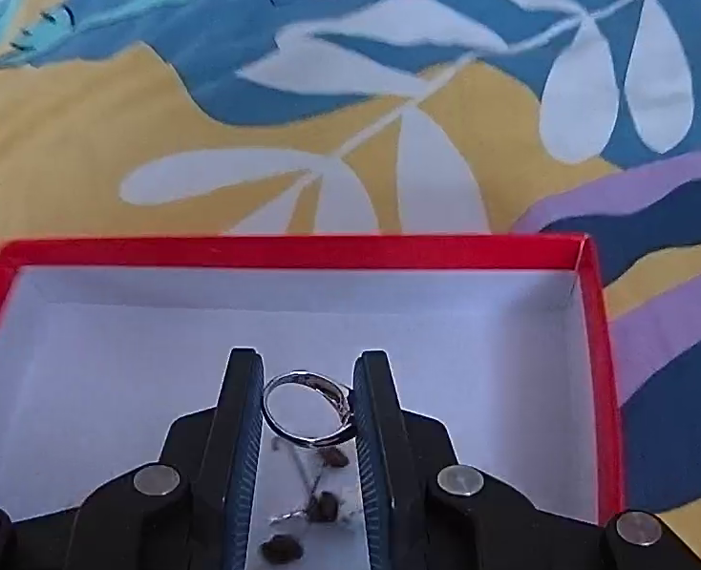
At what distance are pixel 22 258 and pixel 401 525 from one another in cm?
17.8

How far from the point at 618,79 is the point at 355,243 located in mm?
155

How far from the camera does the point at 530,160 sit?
217mm

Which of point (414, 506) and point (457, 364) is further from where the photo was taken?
point (457, 364)

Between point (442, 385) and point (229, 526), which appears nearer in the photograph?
point (229, 526)

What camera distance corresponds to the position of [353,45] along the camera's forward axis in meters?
0.267

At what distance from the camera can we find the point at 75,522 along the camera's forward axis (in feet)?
0.222

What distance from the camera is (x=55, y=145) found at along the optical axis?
0.270 metres

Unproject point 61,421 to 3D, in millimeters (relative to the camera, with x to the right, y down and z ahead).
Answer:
(-102, 52, 191)

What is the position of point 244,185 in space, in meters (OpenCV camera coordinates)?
(-0.043, -0.040, 0.234)

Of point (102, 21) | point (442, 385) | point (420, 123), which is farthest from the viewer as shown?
point (102, 21)

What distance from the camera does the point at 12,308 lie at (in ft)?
0.647

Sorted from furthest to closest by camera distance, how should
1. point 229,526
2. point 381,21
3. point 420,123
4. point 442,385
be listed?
point 381,21 > point 420,123 > point 442,385 > point 229,526

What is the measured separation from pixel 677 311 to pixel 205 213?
0.180 m

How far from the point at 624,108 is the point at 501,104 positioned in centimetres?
5.4

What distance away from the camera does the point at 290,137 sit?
244 mm

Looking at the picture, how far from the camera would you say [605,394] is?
0.450 ft

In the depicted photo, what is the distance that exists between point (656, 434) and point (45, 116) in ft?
1.059

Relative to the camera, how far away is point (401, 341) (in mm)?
188

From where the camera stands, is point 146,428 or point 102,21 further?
point 102,21

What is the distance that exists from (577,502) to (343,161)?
0.155m

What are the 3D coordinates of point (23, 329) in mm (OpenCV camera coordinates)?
(-125, 20, 202)

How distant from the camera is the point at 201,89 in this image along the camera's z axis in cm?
27.0
